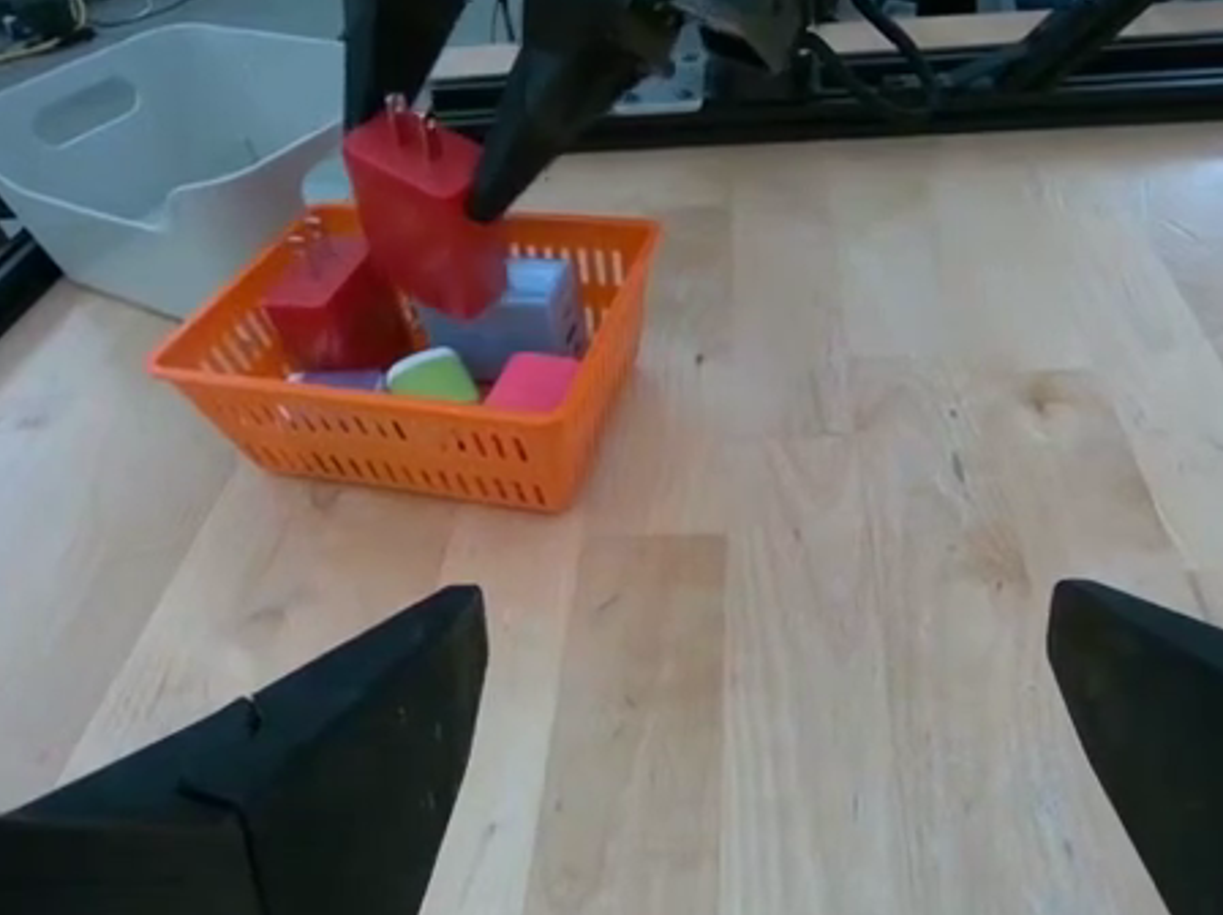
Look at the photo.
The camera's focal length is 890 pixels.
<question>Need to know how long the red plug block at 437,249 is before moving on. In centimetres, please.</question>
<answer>About 7.2 cm</answer>
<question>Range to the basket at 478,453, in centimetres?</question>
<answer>About 28.1 cm</answer>
